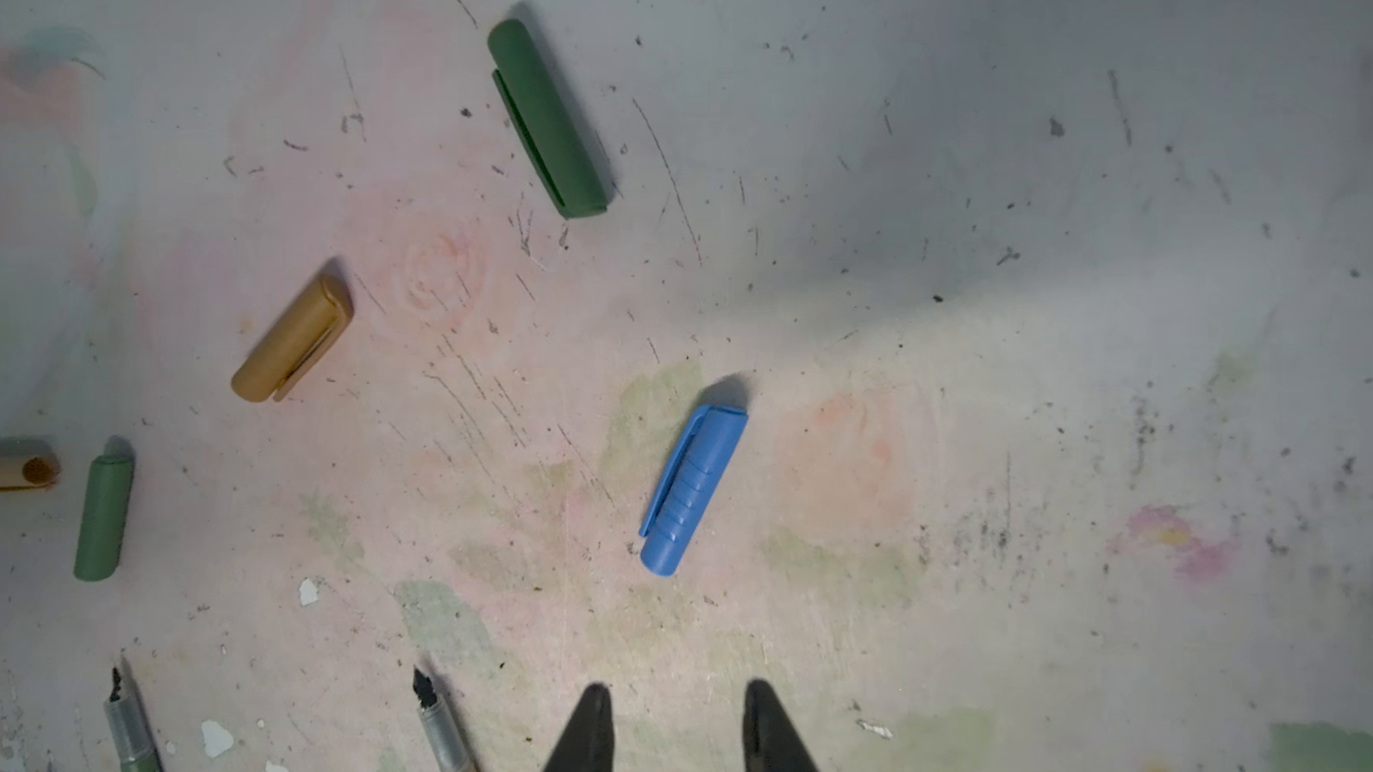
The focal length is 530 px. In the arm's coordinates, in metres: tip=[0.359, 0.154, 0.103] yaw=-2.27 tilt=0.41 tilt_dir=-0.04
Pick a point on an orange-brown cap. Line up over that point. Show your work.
Orange-brown cap: pixel (293, 339)
Going straight down, the gripper lands at: (731, 529)
Offset right in the image ≈ -0.158 m
Offset up in the image ≈ 0.060 m
Image right, in the arm's axes = (cos(yaw), sin(yaw)) = (cos(-2.27), sin(-2.27)) = (-0.644, -0.765)
Image up, in the arm's axes = (-sin(yaw), cos(yaw)) = (0.765, -0.644)
Move = offset right × image right + offset up × image up = -0.158 × (-0.644, -0.765) + 0.060 × (0.765, -0.644) = (0.148, 0.082) m
Target = tip + move = (0.359, 0.154) + (0.148, 0.082) = (0.507, 0.236) m
Length of the move = √(0.148² + 0.082²) = 0.169 m
Lined up already (within 0.02 m)? 0.169 ≥ 0.02, so no
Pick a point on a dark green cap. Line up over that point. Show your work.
Dark green cap: pixel (550, 120)
Going straight down, the gripper lands at: (731, 529)
Offset right in the image ≈ -0.054 m
Offset up in the image ≈ 0.122 m
Image right, in the arm's axes = (cos(yaw), sin(yaw)) = (cos(-2.27), sin(-2.27)) = (-0.644, -0.765)
Image up, in the arm's axes = (-sin(yaw), cos(yaw)) = (0.765, -0.644)
Move = offset right × image right + offset up × image up = -0.054 × (-0.644, -0.765) + 0.122 × (0.765, -0.644) = (0.128, -0.037) m
Target = tip + move = (0.359, 0.154) + (0.128, -0.037) = (0.487, 0.117) m
Length of the move = √(0.128² + (-0.037)²) = 0.133 m
Lined up already (within 0.02 m)? 0.133 ≥ 0.02, so no
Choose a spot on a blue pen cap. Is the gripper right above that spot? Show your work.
Blue pen cap: pixel (694, 491)
Going straight down, the gripper lands at: (731, 529)
Offset right in the image ≈ -0.011 m
Offset up in the image ≈ 0.016 m
Image right, in the arm's axes = (cos(yaw), sin(yaw)) = (cos(-2.27), sin(-2.27)) = (-0.644, -0.765)
Image up, in the arm's axes = (-sin(yaw), cos(yaw)) = (0.765, -0.644)
Move = offset right × image right + offset up × image up = -0.011 × (-0.644, -0.765) + 0.016 × (0.765, -0.644) = (0.019, -0.002) m
Target = tip + move = (0.359, 0.154) + (0.019, -0.002) = (0.378, 0.152) m
Length of the move = √(0.019² + (-0.002)²) = 0.019 m
Lined up (within 0.02 m)? 0.019 < 0.02, so yes
